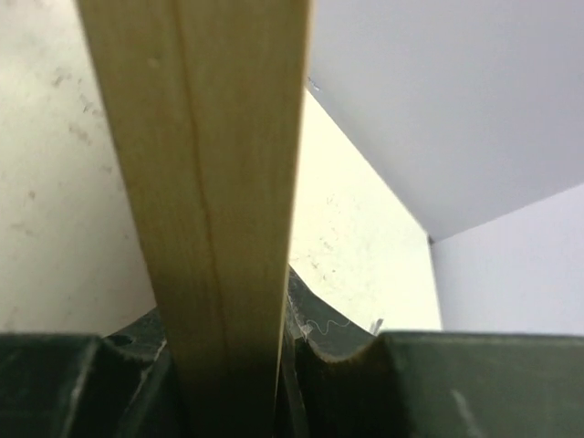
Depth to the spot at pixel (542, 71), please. 69.0 centimetres.
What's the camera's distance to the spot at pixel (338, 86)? 76.5 centimetres.
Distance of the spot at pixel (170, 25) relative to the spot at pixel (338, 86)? 77.1 centimetres.
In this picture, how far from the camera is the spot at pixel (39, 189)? 25.3 centimetres.
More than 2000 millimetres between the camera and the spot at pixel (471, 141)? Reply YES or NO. NO.
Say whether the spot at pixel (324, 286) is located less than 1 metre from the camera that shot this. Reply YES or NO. YES.
